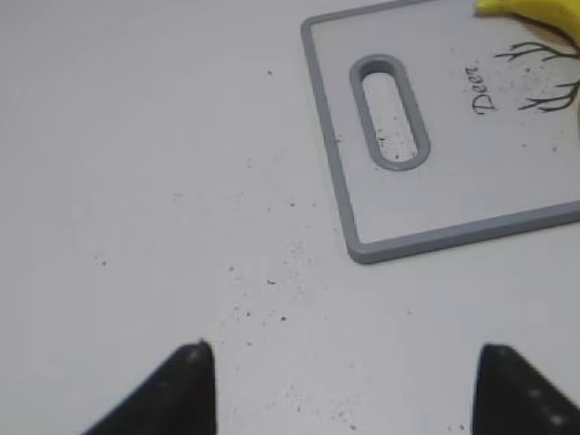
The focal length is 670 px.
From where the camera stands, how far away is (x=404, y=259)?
0.399 m

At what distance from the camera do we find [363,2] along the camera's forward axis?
1.771ft

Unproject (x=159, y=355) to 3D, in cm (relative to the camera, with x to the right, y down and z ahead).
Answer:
(-7.3, 7.8, 38.8)

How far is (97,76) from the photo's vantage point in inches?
21.01

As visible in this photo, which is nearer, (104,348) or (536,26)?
(104,348)

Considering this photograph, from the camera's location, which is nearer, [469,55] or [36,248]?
[36,248]

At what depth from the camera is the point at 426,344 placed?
0.366 m

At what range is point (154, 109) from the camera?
503 mm

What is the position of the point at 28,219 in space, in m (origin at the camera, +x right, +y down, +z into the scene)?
(-0.172, 0.001, 0.460)

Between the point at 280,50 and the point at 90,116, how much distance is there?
15.0cm

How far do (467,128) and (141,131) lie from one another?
229 millimetres

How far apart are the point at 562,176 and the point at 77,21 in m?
0.407

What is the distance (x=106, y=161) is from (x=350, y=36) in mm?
201

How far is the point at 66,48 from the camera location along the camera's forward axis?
1.831 ft

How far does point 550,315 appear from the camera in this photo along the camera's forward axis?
0.364m

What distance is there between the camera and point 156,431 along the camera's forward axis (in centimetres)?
8.9

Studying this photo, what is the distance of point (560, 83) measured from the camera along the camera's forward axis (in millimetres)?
449

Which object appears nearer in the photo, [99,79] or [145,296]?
[145,296]

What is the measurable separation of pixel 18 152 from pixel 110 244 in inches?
4.66

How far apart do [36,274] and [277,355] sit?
0.166 meters

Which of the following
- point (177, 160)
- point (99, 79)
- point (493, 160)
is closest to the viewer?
point (493, 160)

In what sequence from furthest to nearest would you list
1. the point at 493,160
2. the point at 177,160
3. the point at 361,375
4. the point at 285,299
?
the point at 177,160, the point at 493,160, the point at 285,299, the point at 361,375

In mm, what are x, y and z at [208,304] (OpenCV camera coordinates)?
(-48, 51, 402)
